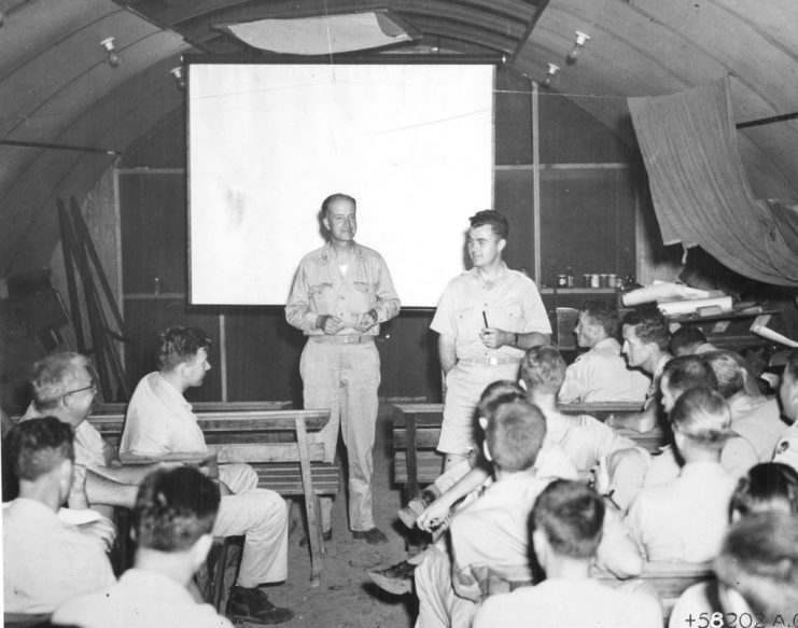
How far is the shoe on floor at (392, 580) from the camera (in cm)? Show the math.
Edges: (368, 577), (413, 577)
True span ≈ 18.3 cm
Apparent span = 413 - 368 = 45 px
Focal length ≈ 760 px
Depth = focal length × true span / apparent span = 760 × 18.3 / 45 = 309.1 cm
